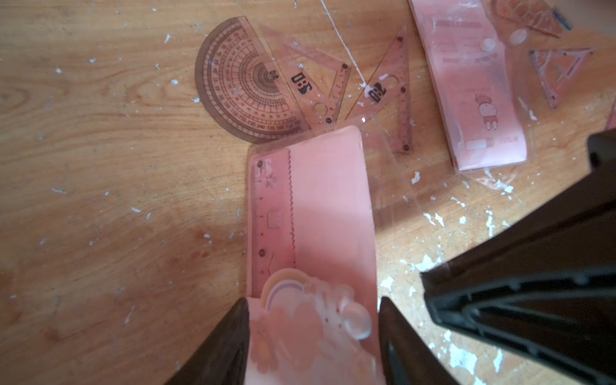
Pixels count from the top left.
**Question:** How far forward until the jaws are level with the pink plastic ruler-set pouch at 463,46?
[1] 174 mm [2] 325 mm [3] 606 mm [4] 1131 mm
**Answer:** 1

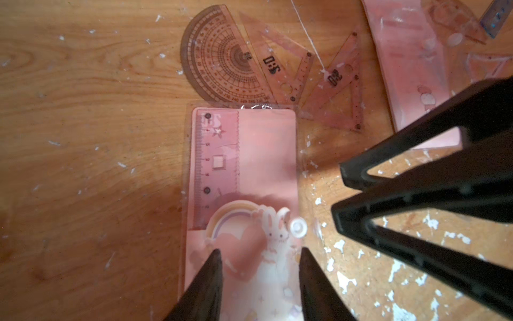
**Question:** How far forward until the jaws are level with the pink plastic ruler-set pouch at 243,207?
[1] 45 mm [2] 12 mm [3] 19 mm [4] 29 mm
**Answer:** 4

